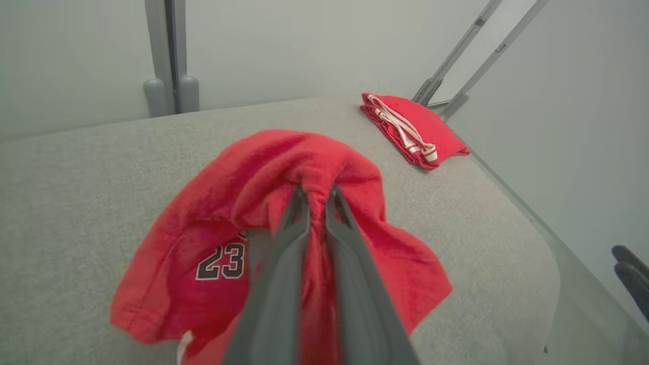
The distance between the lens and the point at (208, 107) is 63.5 cm.
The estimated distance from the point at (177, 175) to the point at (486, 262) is 40.6 cm.
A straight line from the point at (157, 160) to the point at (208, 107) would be 42.8 cm long.
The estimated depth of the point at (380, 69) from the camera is 86.3 cm.
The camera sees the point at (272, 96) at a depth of 71.3 cm.
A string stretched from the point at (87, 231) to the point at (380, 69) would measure 88.2 cm.
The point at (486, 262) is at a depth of 34.1 cm.
